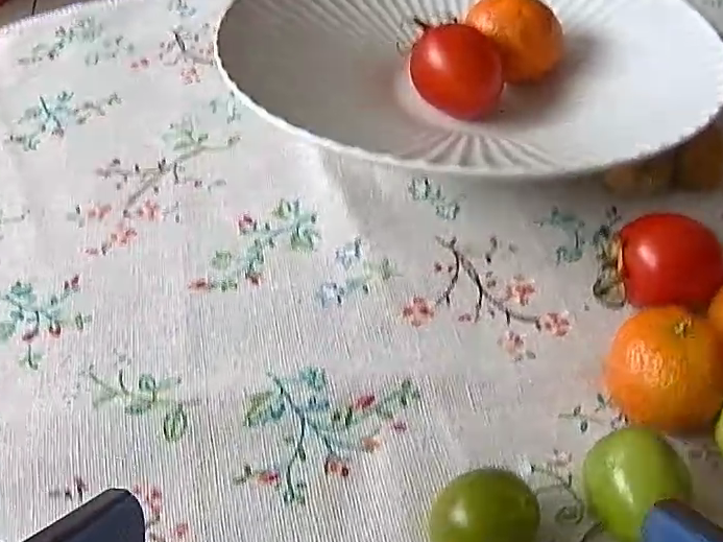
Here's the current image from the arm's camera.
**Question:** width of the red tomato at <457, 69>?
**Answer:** 0.039 m

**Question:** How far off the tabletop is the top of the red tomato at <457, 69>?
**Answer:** 0.041 m

